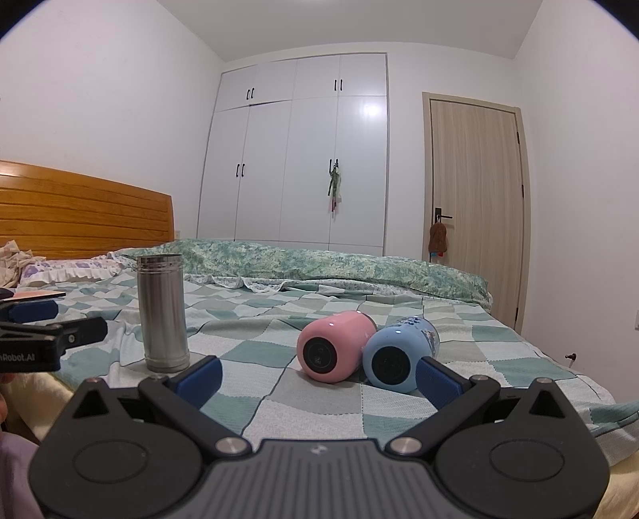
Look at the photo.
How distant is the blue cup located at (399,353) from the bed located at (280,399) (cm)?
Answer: ~13.6 cm
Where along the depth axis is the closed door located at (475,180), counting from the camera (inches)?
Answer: ~79.7 in
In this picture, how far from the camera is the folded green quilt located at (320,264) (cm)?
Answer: ~118.7 cm
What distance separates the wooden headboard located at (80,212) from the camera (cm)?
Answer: ~126.6 cm
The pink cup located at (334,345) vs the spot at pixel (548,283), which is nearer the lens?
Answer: the pink cup located at (334,345)
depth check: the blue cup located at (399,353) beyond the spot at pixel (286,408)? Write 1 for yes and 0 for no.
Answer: 1
